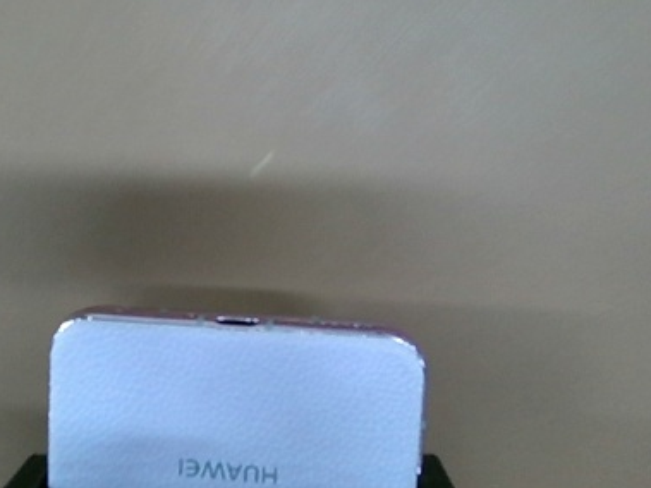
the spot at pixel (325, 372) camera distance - 13.4 centimetres.
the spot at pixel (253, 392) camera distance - 13.4 centimetres.
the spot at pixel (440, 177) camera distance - 19.4 centimetres.
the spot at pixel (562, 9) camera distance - 18.8 centimetres.
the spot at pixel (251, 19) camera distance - 18.2 centimetres.
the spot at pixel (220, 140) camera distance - 18.8 centimetres.
